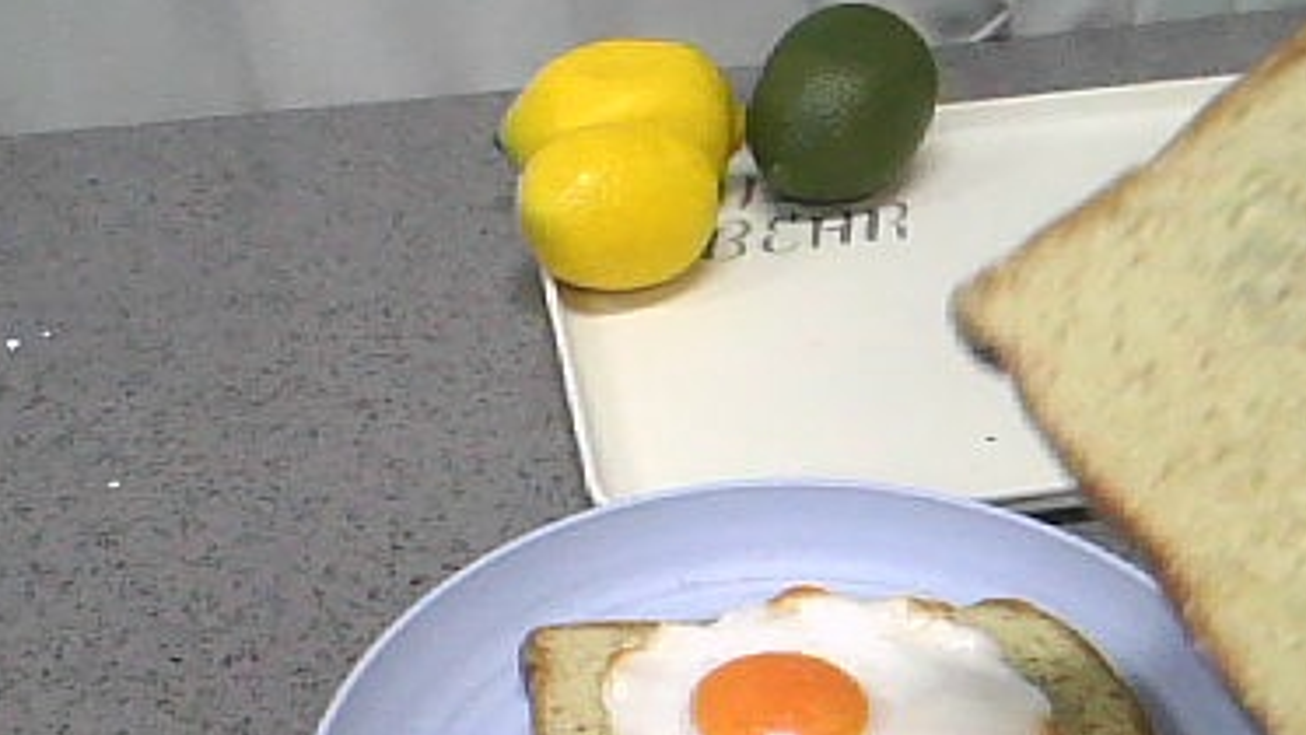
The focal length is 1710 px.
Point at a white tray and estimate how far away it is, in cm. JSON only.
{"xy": [803, 355], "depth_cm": 57.6}
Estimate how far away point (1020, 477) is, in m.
0.517
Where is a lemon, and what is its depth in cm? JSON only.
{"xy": [614, 197], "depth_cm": 57.4}
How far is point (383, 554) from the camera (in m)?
0.500
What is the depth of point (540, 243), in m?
0.587
